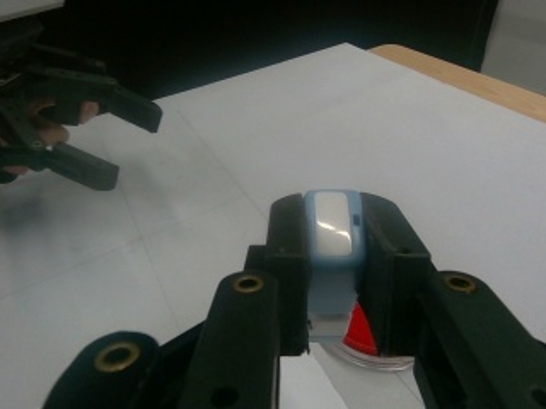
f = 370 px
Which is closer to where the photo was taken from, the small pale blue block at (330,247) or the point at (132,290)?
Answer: The small pale blue block at (330,247).
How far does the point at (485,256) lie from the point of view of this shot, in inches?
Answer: About 9.7 inches.
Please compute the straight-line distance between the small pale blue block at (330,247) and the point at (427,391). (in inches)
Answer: About 1.4 inches.
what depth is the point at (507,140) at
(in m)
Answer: About 0.343 metres.
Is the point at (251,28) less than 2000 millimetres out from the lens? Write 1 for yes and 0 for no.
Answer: 1
